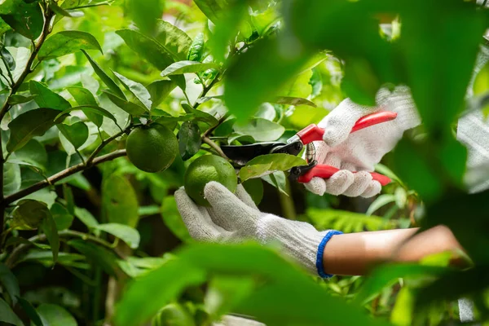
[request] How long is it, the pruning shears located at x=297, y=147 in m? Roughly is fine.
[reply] 0.21 metres
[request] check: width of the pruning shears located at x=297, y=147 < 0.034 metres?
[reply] No
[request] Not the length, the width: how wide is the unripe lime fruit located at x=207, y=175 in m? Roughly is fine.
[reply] 0.06 metres
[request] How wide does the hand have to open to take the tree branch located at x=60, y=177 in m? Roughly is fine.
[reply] 0.01 metres
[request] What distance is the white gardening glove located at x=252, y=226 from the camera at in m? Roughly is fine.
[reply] 0.99 metres
